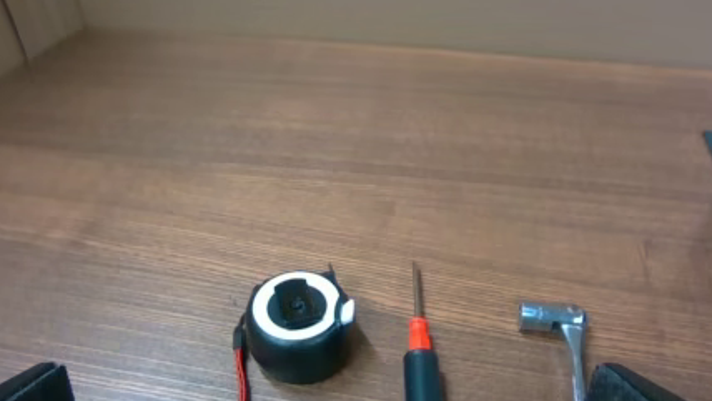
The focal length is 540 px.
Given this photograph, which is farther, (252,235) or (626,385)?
(252,235)

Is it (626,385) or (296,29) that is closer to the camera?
(626,385)

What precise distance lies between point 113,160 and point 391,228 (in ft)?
0.794

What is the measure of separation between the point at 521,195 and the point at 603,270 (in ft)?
0.269

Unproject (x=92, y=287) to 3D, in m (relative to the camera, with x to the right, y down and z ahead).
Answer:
(-0.163, 0.054, 0.327)

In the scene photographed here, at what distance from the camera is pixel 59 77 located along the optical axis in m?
0.574

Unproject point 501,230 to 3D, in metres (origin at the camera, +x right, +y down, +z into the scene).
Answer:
(0.097, 0.020, 0.365)

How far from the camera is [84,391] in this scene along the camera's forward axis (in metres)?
0.270

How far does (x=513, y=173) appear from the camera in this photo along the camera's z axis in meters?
0.416

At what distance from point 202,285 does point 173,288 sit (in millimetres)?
17

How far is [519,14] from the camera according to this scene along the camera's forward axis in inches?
22.27

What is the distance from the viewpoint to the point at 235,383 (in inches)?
10.75

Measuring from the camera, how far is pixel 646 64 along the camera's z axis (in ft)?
1.853

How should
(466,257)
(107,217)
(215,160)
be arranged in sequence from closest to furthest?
1. (466,257)
2. (107,217)
3. (215,160)

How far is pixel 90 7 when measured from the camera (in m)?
0.678

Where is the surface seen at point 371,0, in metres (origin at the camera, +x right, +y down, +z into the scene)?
(0.017, -0.219, 0.593)

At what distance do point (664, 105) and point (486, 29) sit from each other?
7.52 inches

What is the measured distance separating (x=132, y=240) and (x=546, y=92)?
392 millimetres

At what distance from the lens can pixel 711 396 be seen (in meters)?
0.267

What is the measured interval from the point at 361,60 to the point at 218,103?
0.166 m

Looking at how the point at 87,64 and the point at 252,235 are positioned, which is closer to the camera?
the point at 252,235

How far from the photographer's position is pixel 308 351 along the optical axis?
0.255 m

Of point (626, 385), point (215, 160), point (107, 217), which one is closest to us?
point (626, 385)
